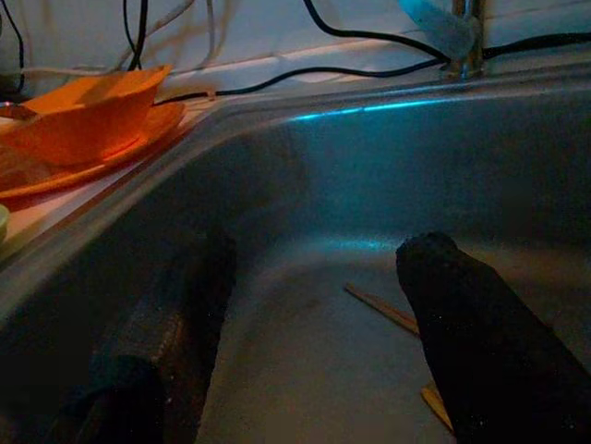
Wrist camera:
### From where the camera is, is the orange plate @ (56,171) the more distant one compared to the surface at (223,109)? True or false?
false

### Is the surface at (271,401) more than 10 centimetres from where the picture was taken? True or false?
true

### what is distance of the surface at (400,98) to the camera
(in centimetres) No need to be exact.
about 31 centimetres

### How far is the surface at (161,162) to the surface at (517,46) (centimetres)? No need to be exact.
about 33 centimetres

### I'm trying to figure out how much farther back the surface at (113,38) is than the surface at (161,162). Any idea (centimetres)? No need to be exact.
about 16 centimetres

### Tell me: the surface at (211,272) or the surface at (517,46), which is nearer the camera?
the surface at (211,272)

